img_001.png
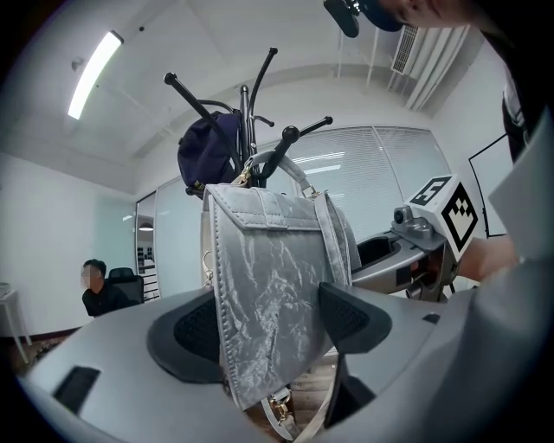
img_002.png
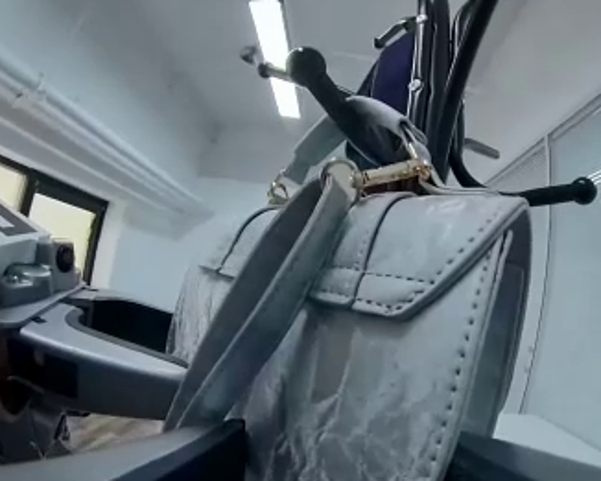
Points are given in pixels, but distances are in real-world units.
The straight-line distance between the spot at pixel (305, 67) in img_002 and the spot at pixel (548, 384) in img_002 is 1.52m.
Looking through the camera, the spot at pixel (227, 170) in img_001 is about 0.24m away.
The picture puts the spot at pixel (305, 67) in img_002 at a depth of 0.14m.
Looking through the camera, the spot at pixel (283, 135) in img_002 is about 3.51m away.
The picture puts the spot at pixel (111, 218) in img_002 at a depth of 2.65m.
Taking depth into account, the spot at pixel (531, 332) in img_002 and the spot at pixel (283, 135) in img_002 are 3.30m apart.
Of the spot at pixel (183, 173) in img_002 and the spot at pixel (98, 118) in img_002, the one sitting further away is the spot at pixel (183, 173) in img_002.
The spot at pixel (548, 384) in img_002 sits 0.87m from the camera.
